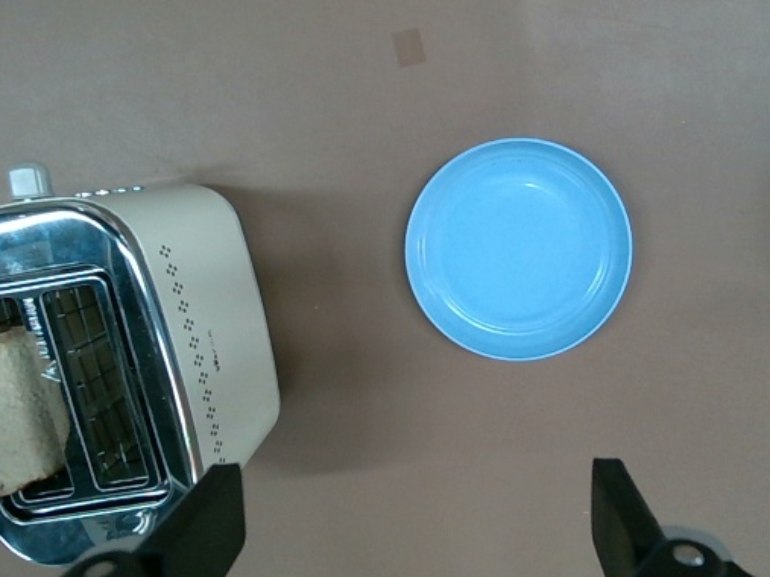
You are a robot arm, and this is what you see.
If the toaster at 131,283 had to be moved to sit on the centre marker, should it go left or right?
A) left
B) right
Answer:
B
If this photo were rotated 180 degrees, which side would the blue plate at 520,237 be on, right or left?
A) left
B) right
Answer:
A
